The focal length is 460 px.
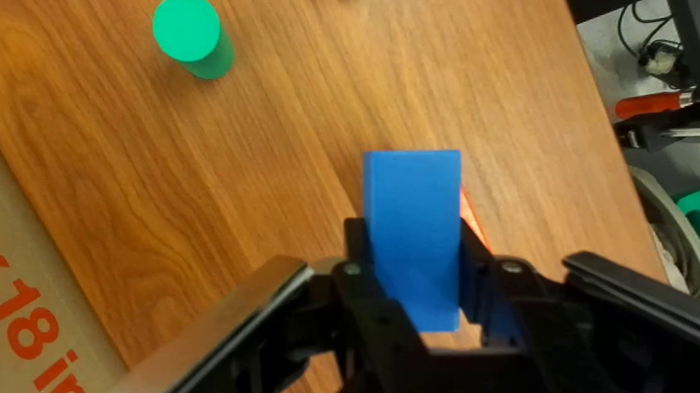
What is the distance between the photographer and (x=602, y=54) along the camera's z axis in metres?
1.15

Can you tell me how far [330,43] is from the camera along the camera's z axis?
28.1 centimetres

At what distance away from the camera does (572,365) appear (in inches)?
3.36

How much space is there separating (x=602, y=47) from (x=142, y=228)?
120.5cm

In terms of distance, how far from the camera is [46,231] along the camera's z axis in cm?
27.5

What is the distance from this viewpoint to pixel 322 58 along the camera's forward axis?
0.924ft

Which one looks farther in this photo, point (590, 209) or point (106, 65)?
point (590, 209)

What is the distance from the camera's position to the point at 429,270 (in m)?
0.15

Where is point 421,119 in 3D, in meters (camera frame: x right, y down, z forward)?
(0.046, -0.050, 0.294)

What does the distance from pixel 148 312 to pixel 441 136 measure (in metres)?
0.22

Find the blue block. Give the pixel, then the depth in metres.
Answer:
[413,203], 0.153 metres

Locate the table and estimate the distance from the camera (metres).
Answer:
(278, 159), 0.286 metres

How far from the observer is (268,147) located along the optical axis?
0.28 m

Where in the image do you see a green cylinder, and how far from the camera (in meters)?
(193, 35), 0.208 meters

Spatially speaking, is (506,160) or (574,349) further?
(506,160)

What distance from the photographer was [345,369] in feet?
0.37

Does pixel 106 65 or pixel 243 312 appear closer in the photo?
pixel 243 312

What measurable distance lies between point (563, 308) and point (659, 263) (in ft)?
0.92

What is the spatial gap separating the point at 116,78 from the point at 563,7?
28.1cm

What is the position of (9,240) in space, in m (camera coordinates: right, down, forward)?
(-0.195, 0.025, 0.254)
